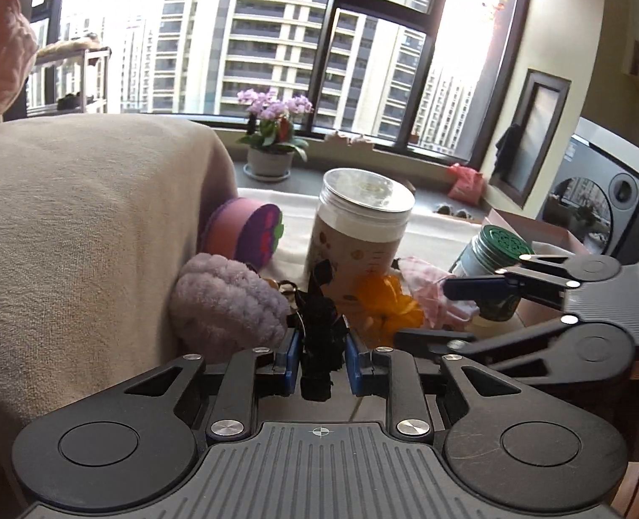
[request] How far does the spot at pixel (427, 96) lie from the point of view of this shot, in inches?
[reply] 76 in
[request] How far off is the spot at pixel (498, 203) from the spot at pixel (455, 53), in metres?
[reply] 1.14 m
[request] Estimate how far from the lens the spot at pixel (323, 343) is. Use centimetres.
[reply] 14 cm
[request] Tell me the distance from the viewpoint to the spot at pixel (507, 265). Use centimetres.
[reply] 25 cm
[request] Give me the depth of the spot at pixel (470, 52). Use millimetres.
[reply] 1724 mm
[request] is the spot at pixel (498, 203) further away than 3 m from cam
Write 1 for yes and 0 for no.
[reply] 0
